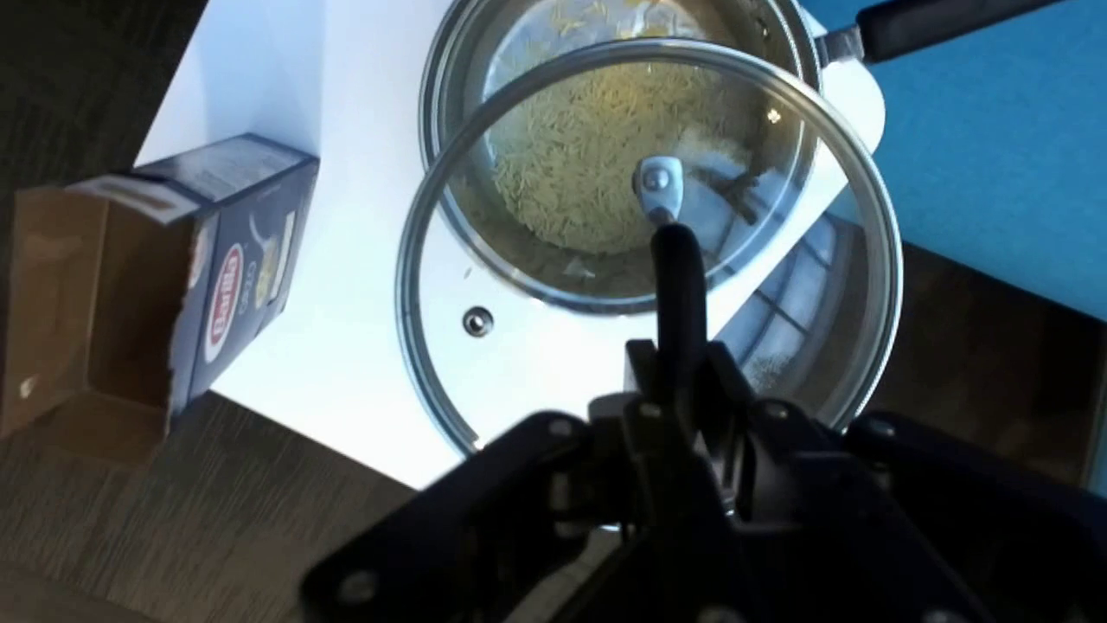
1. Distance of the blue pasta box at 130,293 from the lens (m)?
0.250
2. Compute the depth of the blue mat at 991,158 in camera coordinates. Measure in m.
0.570
